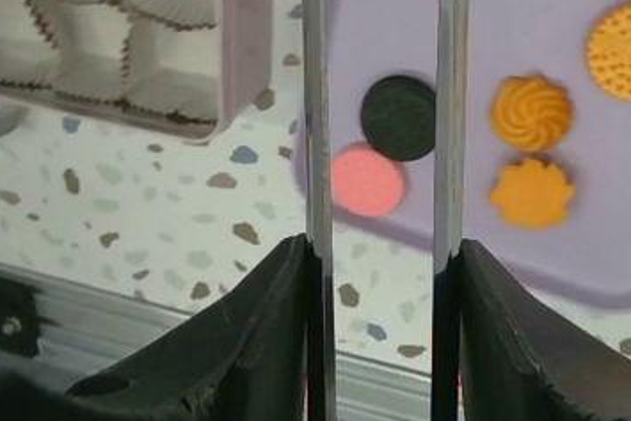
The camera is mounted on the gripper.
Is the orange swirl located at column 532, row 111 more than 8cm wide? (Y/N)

N

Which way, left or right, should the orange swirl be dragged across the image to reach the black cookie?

left

